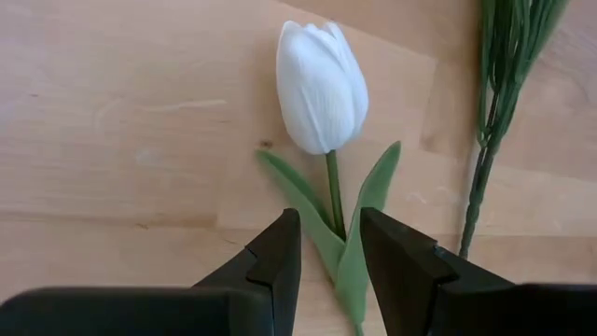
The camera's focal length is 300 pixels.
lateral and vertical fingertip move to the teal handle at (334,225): Not in this picture.
white tulip in view: Y.
